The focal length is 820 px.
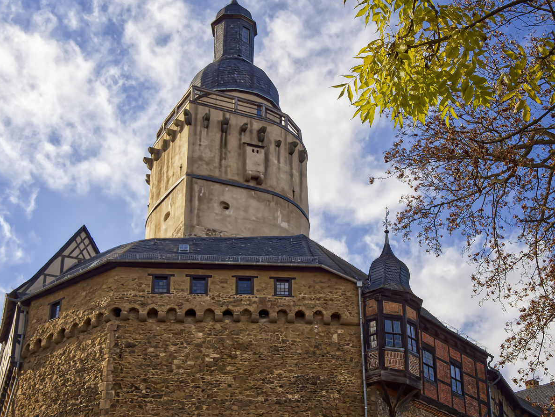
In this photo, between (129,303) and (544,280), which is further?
(129,303)

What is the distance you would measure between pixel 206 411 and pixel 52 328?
6835 millimetres

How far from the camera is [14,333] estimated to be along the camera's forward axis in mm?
29226

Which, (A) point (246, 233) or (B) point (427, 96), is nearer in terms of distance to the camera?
(B) point (427, 96)

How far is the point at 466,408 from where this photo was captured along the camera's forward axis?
28701 mm

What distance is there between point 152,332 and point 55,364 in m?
3.75

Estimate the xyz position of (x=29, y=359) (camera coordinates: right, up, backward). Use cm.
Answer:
(-850, -518, -2842)

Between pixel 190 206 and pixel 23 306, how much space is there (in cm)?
941

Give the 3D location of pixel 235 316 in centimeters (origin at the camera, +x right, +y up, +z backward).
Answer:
(-134, -346, -2635)

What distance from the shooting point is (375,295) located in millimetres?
26675

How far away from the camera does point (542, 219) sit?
10.4 metres

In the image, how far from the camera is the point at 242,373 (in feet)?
82.9

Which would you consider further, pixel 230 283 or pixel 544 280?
pixel 230 283

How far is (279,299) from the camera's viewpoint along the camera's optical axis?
26764 mm

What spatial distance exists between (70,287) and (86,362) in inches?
135

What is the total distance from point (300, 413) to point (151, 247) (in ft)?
27.0

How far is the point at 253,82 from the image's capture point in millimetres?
44044

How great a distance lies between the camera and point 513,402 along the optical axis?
3348cm

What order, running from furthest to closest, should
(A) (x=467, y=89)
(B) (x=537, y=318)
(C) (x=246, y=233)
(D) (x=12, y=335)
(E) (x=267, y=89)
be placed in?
(E) (x=267, y=89)
(C) (x=246, y=233)
(D) (x=12, y=335)
(B) (x=537, y=318)
(A) (x=467, y=89)

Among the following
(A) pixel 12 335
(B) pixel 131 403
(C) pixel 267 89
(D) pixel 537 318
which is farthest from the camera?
(C) pixel 267 89

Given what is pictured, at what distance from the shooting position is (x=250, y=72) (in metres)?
44.7

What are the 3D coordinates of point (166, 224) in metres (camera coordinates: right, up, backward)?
(-5.17, -0.72, -38.24)

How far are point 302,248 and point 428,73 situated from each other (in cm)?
2157
